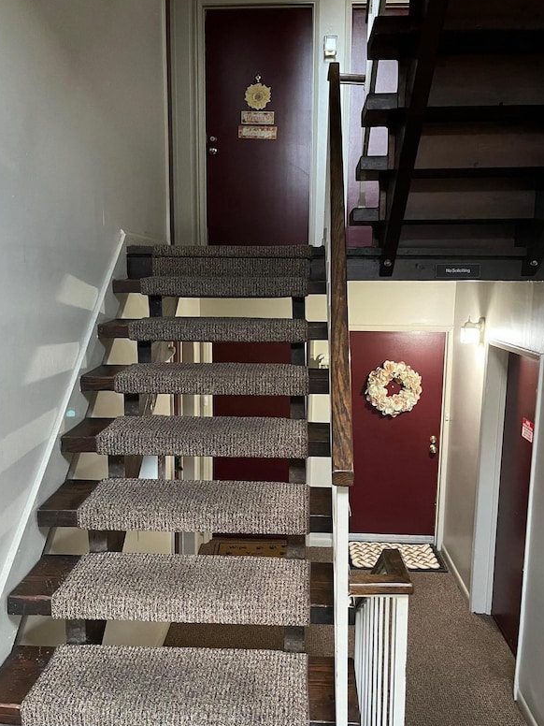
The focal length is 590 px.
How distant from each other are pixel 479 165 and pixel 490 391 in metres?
1.97

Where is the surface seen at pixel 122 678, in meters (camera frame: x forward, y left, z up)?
(1.39, 0.35, -0.75)

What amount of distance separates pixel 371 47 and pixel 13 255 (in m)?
1.33

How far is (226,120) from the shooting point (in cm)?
415

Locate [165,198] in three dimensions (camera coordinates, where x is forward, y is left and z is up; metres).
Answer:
(3.50, 0.63, 0.97)

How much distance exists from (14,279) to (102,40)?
1.25 m

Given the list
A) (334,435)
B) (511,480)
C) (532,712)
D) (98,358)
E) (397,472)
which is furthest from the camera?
(397,472)

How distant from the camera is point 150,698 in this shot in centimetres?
133

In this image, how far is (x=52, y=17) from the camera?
1.81 meters

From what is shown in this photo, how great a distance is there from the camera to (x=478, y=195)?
7.88ft

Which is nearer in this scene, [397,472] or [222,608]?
[222,608]

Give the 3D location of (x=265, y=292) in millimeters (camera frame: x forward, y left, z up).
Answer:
(2459, 25, 293)

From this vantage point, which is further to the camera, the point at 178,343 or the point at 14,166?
the point at 178,343

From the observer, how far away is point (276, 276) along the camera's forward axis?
8.27 ft

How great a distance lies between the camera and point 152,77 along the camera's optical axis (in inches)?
122

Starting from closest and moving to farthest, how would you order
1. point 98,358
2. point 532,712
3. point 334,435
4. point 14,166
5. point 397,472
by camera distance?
point 334,435, point 14,166, point 98,358, point 532,712, point 397,472

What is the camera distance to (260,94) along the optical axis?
4.11 metres

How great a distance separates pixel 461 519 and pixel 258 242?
2521mm

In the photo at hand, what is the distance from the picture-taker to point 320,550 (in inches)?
193

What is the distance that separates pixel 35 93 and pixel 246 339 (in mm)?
1053

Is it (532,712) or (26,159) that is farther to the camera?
(532,712)

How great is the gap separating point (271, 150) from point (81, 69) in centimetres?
225

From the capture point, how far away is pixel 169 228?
3607 millimetres
